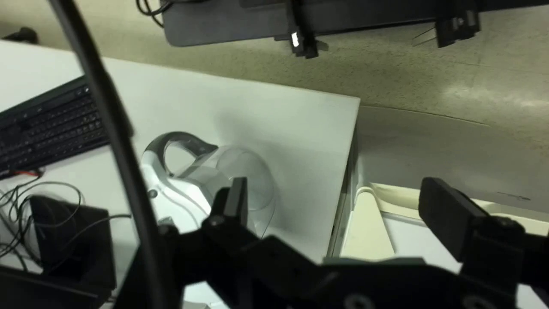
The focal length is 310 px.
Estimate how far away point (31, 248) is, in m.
0.927
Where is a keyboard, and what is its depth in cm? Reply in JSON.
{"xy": [51, 124], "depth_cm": 76.7}
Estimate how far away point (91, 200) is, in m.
0.808
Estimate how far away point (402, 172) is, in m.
0.540
